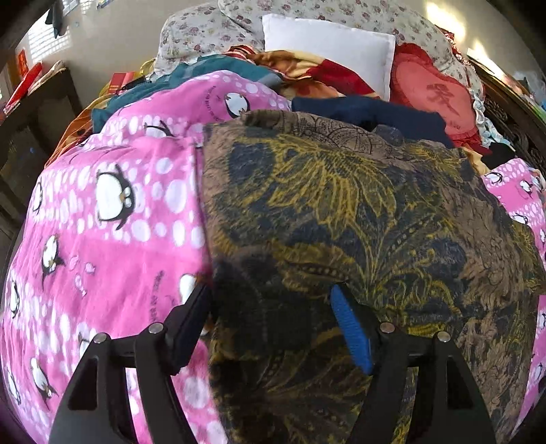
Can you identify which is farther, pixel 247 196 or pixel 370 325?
pixel 247 196

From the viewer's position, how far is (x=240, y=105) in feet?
0.766

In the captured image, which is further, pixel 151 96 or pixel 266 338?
pixel 151 96

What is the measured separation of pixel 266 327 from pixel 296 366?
0.031m

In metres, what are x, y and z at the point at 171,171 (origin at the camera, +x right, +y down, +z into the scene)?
(-0.070, -0.040, 0.131)

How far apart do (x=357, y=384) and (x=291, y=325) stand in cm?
6.3

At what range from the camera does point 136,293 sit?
123 millimetres

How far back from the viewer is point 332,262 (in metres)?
0.112

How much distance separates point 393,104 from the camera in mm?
233

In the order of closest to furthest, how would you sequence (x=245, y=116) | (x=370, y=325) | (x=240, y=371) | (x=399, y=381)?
(x=399, y=381) < (x=370, y=325) < (x=240, y=371) < (x=245, y=116)

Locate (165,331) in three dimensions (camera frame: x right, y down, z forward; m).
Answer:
(-0.042, 0.040, 0.069)

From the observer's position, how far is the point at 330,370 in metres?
0.104

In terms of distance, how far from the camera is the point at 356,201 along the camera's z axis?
0.114 meters

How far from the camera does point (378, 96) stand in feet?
1.224

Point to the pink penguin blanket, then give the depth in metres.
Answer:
(113, 212), 0.132 metres

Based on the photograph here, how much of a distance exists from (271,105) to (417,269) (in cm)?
27.0

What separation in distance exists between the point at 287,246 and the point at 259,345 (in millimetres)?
57

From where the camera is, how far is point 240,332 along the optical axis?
0.338 feet
